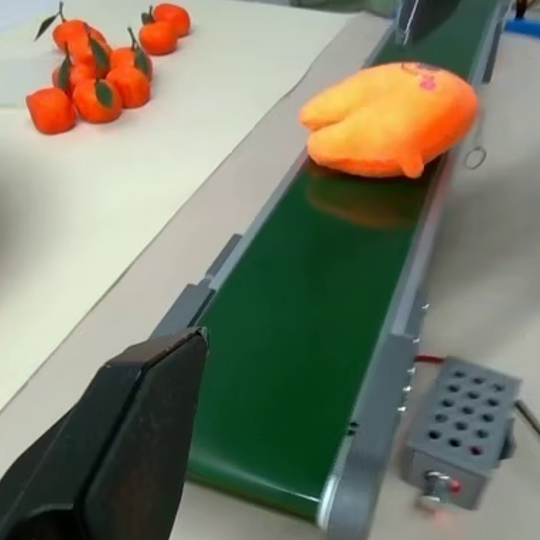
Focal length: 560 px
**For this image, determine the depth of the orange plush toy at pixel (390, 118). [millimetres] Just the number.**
290

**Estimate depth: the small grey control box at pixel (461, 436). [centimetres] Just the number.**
23.7

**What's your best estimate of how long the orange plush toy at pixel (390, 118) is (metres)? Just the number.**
0.097

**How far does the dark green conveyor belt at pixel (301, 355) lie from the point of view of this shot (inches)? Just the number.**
8.7

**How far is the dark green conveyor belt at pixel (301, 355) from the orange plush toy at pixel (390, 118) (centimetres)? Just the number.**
14.3

